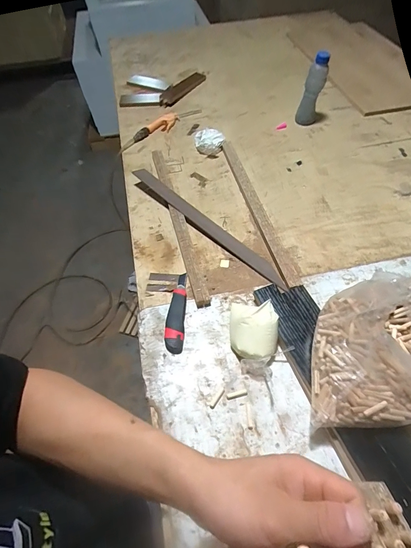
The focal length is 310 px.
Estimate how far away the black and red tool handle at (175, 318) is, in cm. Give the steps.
Opposite edges: (179, 275), (174, 354)
Real size across the line of sight ≈ 17.3 cm
Size in pixels = sqrt((179 - 174)^2 + (354 - 275)^2) = 79 px
Distance = focal length * real size / size in pixels = 310 * 17.3 / 79 = 67.9 cm
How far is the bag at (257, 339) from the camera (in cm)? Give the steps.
Opposite edges: (266, 300), (266, 378)
Real size across the line of sight ≈ 15.4 cm
Size in pixels = 378 - 300 = 78 px
Distance = focal length * real size / size in pixels = 310 * 15.4 / 78 = 61.2 cm
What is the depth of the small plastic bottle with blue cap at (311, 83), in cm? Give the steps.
Opposite edges: (324, 50), (303, 125)
Real size across the line of sight ≈ 25.3 cm
Size in pixels = sqrt((324 - 303)^2 + (125 - 50)^2) = 78 px
Distance = focal length * real size / size in pixels = 310 * 25.3 / 78 = 100.6 cm
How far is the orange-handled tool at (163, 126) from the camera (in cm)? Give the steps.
Opposite edges: (119, 155), (197, 109)
Real size across the line of sight ≈ 30.9 cm
Size in pixels = sqrt((197 - 119)^2 + (155 - 109)^2) = 91 px
Distance = focal length * real size / size in pixels = 310 * 30.9 / 91 = 105.3 cm
